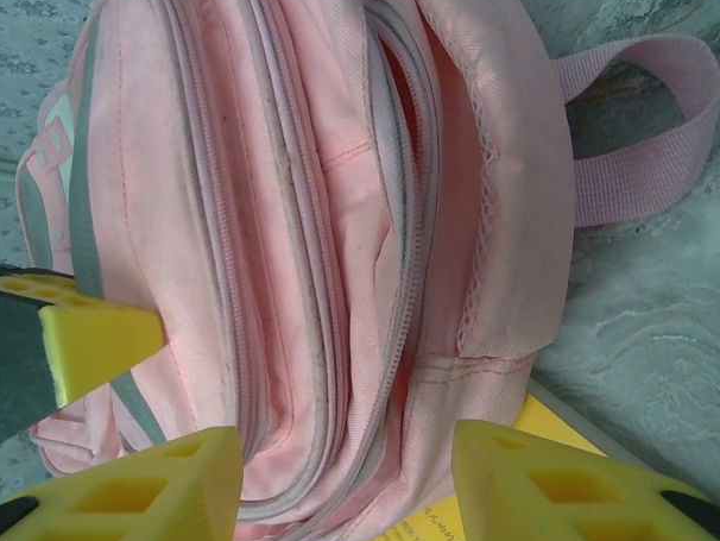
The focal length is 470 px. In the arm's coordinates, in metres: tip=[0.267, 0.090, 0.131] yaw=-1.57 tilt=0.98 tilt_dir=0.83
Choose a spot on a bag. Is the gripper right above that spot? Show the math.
Bag: at (317, 221)
Going straight down, the gripper lands at: (582, 393)
Offset right in the image: about -0.036 m
Offset up in the image: about 0.058 m
Image right, in the arm's axes = (cos(yaw), sin(yaw)) = (cos(-1.57), sin(-1.57)) = (0.001, -1.000)
Image up, in the arm's axes = (-sin(yaw), cos(yaw)) = (1.000, 0.001)
Move = offset right * image right + offset up * image up = -0.036 * (0.001, -1.000) + 0.058 * (1.000, 0.001) = (0.058, 0.036) m
Target = tip + move = (0.267, 0.090) + (0.058, 0.036) = (0.325, 0.126) m
Distance to move = sqrt(0.058^2 + 0.036^2) = 0.068 m
Lined up (within 0.02 m)? 0.068 >= 0.02, so no
